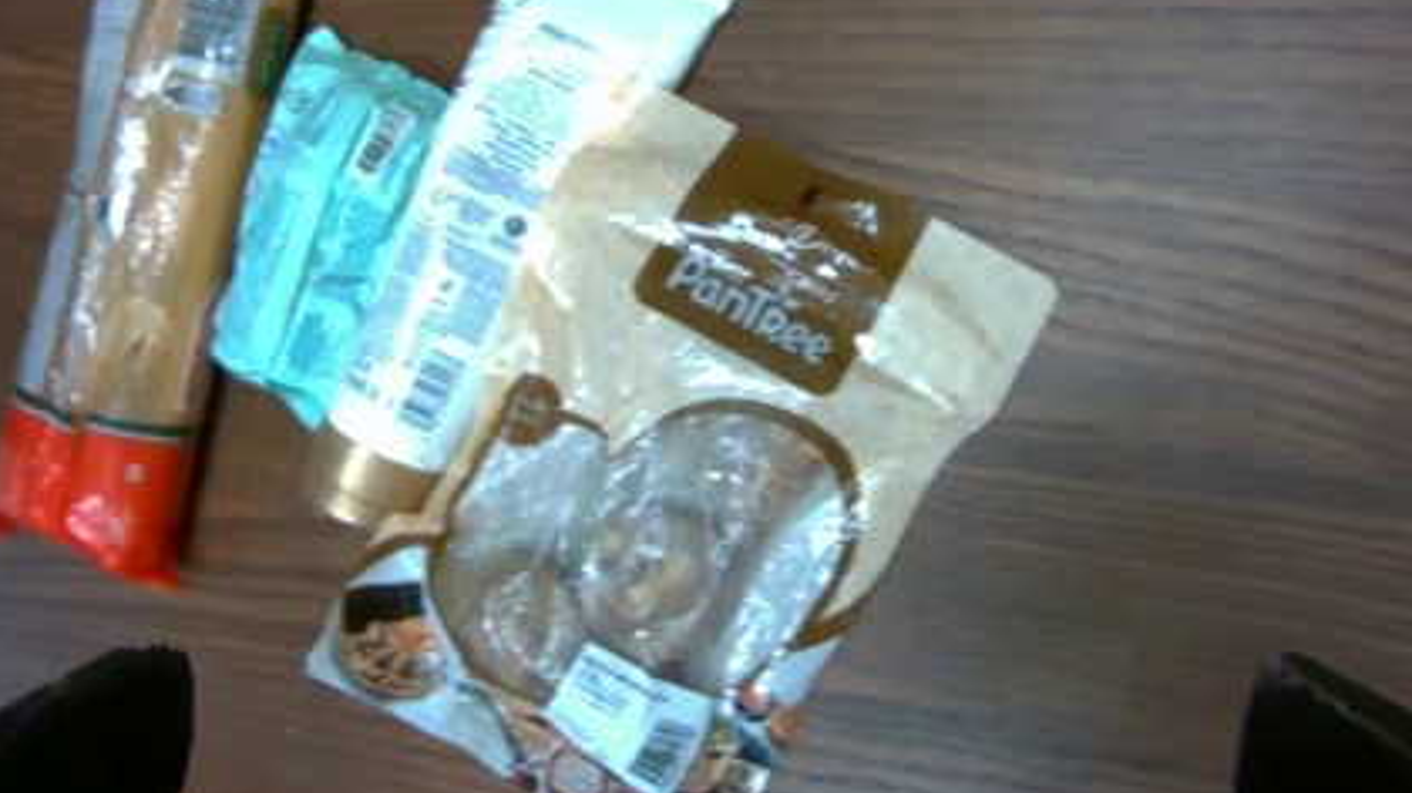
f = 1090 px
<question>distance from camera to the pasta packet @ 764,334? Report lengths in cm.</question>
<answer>Somewhere near 33.0 centimetres.</answer>
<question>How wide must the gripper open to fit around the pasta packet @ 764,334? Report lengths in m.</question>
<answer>Approximately 0.139 metres.</answer>
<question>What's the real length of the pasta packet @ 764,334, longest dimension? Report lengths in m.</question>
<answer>About 0.220 metres, I think.</answer>
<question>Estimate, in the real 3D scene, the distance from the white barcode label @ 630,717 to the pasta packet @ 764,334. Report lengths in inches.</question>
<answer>I get 5.0 inches.</answer>
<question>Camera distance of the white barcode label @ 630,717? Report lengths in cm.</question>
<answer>Maybe 34.0 centimetres.</answer>
